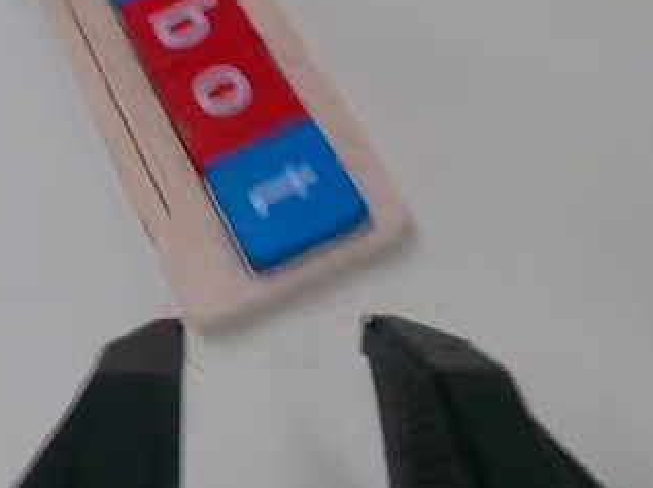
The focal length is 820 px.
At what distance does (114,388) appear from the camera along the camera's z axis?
75 mm

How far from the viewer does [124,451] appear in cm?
6.8

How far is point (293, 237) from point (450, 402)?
0.425 ft

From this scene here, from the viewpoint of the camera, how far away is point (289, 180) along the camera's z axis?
21.0cm

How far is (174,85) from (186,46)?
1.3 cm

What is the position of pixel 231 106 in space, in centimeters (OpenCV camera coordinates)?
(-2.6, -3.7, 22.0)

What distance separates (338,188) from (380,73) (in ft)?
0.137

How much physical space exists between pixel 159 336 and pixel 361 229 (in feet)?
0.408

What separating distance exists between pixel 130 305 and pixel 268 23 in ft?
0.309

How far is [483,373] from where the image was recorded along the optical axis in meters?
0.080

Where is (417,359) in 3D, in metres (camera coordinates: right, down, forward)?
(0.009, 0.012, 0.085)

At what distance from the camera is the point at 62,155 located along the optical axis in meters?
0.223

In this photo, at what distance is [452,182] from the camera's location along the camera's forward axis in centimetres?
21.6

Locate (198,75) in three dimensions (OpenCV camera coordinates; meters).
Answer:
(-0.036, -0.047, 0.224)

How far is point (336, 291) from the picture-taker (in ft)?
0.665

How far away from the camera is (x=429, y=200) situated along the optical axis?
0.700 feet

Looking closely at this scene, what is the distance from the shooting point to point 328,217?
0.206 metres
